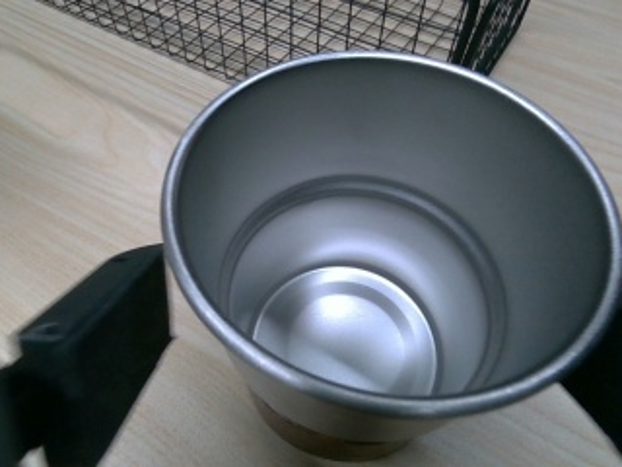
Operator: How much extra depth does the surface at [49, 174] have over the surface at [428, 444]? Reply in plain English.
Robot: With the surface at [428, 444] set to zero depth, the surface at [49, 174] sits at 5.5 centimeters.
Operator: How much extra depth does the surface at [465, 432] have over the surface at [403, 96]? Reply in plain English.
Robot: With the surface at [403, 96] set to zero depth, the surface at [465, 432] sits at 3.8 centimeters.
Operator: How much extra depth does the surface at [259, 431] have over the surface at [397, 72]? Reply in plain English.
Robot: With the surface at [397, 72] set to zero depth, the surface at [259, 431] sits at 4.0 centimeters.
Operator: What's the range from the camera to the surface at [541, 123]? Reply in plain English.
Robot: From where the picture was taken, the surface at [541, 123] is about 7.6 centimeters away.
